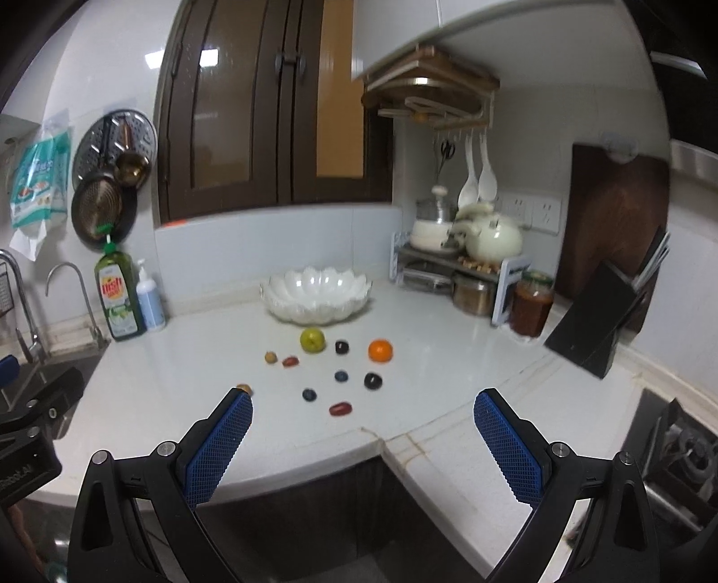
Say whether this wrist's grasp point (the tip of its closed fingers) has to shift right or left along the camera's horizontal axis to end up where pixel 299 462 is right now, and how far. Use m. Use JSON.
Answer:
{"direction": "left", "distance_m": 0.079}

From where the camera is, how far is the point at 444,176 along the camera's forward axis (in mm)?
769

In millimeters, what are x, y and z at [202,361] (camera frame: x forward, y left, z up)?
(480, 321, -106)

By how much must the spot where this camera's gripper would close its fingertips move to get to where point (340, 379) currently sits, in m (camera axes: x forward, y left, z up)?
(0.316, 0.038, -0.080)

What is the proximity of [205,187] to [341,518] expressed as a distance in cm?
87.4

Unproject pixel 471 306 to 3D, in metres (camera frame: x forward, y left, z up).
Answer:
(0.686, -0.284, 0.005)

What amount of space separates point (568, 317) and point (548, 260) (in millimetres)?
210

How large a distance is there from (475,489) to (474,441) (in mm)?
78

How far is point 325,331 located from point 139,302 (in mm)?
493

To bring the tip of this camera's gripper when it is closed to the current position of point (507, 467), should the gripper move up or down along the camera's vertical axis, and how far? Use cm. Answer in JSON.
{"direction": "down", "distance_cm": 1.8}

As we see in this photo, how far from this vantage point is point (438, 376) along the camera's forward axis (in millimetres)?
460

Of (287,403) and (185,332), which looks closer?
(287,403)

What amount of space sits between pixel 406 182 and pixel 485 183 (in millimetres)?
303

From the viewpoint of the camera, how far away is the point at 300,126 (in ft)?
2.29

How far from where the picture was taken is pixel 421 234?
2.501 ft

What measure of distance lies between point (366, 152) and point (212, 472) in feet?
3.14

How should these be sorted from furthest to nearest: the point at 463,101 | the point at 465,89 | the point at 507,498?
the point at 463,101 > the point at 465,89 > the point at 507,498

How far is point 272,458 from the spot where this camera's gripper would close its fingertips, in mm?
254

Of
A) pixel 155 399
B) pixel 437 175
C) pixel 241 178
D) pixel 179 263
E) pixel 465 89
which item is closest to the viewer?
pixel 155 399

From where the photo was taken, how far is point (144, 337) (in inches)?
21.27

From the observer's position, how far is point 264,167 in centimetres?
70.6

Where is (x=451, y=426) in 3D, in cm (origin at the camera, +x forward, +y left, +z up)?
(35.2, -12.4, -16.7)

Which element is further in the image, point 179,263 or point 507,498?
point 179,263

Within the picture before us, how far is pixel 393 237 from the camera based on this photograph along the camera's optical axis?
2.760 ft

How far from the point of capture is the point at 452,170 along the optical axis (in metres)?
0.73

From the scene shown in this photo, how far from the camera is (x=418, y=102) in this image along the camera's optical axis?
1.684 feet
